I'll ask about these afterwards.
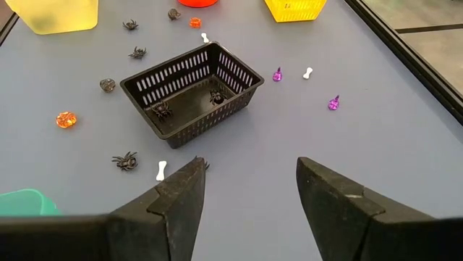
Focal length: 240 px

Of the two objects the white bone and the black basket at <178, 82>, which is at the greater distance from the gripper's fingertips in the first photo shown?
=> black basket
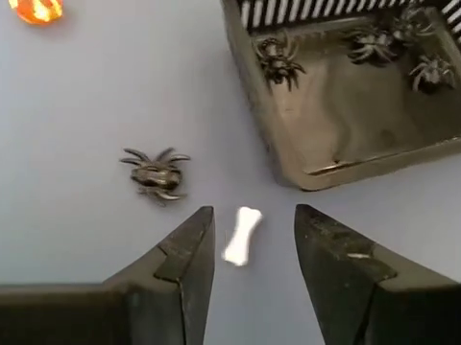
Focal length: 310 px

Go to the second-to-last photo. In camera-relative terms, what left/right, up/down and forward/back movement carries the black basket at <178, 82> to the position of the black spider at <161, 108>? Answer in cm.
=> left: 2.2, then down: 4.0, then back: 1.1
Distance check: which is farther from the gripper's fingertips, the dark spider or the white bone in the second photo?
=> dark spider
